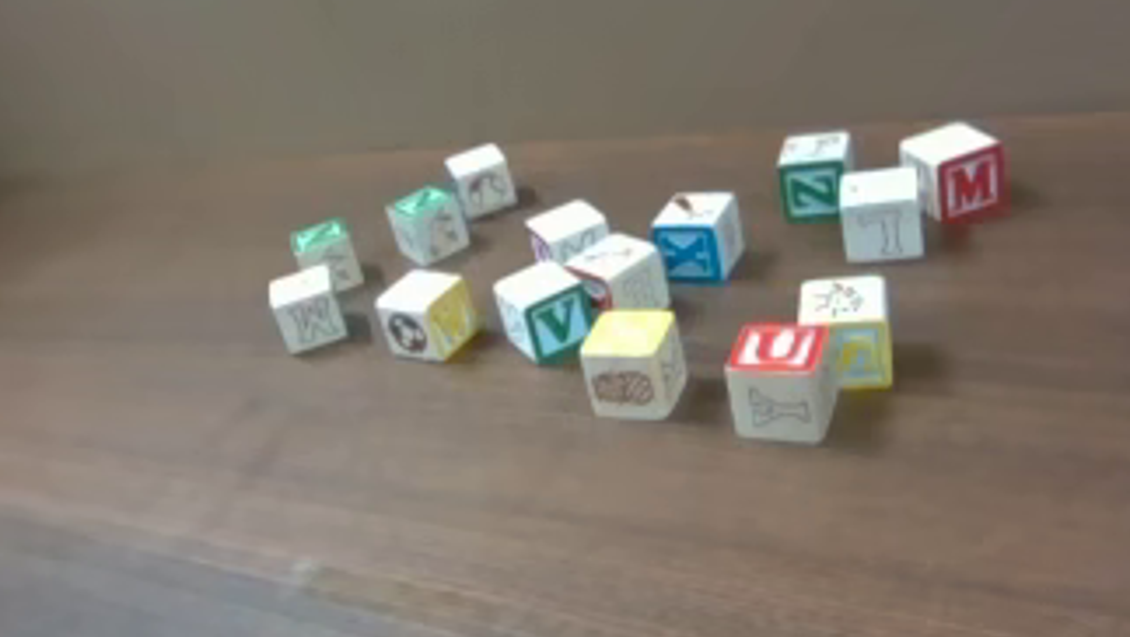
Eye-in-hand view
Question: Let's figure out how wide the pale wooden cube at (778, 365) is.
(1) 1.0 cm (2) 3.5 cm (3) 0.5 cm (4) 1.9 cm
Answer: (2) 3.5 cm

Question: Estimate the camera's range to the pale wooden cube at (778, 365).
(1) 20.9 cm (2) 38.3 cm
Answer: (2) 38.3 cm

